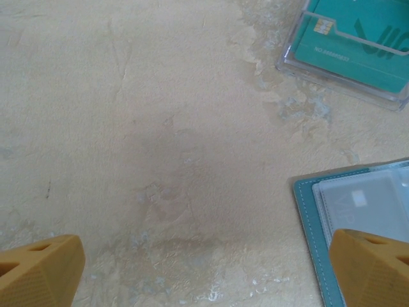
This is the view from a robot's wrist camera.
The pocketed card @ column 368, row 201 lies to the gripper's right.
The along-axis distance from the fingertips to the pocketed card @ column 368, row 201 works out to 7 cm.
